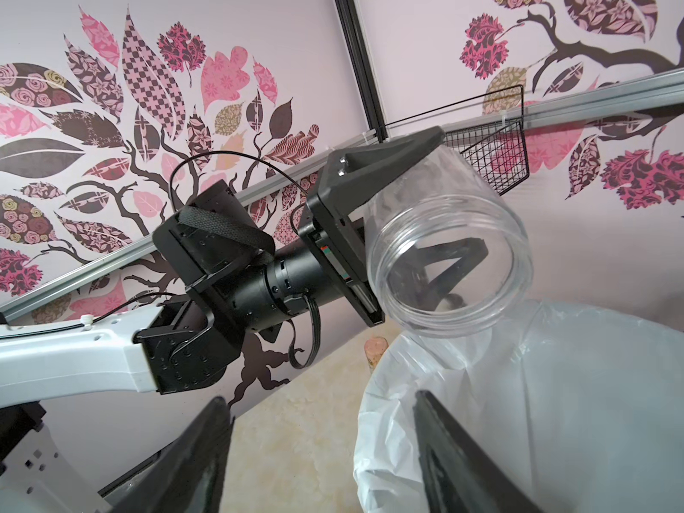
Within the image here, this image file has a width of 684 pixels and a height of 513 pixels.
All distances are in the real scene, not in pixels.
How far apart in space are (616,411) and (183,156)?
0.72 m

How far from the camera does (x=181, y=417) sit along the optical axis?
0.69 m

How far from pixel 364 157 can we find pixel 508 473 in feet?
1.17

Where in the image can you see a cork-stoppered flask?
[375, 351]

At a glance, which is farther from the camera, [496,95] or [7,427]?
[496,95]

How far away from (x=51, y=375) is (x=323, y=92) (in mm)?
675

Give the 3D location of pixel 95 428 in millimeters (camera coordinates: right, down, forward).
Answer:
(-547, 354, 609)

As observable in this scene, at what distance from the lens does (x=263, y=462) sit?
57.6 centimetres

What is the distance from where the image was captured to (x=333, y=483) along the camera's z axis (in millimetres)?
506

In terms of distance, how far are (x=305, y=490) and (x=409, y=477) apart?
38.5 centimetres

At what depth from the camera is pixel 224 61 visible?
0.57 metres

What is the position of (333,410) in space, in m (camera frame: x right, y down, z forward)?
(-0.022, 0.309, 0.632)

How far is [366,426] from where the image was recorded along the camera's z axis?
0.788 ft

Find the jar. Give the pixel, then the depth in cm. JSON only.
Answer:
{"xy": [450, 266], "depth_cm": 17.6}

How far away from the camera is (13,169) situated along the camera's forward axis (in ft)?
1.51

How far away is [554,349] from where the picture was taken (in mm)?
308

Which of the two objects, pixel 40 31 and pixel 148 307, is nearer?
pixel 148 307

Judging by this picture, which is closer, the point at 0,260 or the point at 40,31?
the point at 40,31

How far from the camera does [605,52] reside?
37.7 cm
